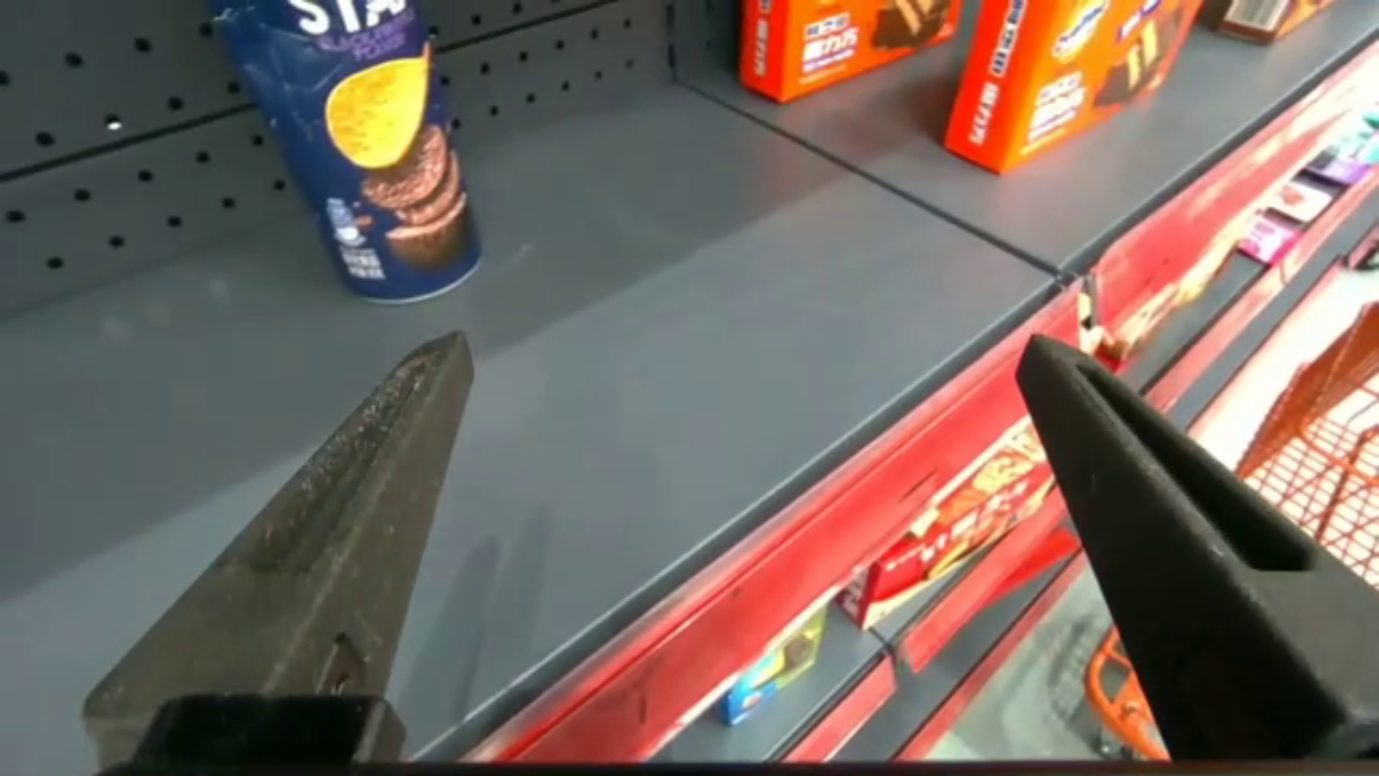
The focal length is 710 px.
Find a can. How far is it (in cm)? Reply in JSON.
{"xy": [332, 54], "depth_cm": 24.6}
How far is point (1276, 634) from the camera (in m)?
0.070
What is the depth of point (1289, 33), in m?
0.514
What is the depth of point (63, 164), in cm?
30.2
